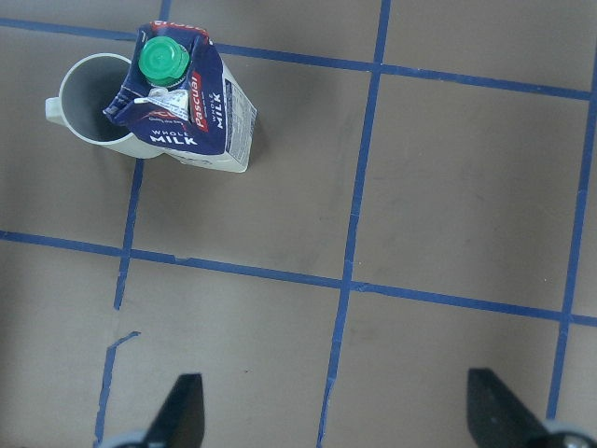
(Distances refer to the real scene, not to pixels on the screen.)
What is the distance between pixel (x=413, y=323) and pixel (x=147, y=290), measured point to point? Around 292 mm.
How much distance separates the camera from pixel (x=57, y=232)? Around 483 mm.
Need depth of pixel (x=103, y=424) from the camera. Around 480 mm.
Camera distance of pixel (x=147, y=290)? Around 479 mm.
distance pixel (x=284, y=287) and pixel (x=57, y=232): Around 261 mm.
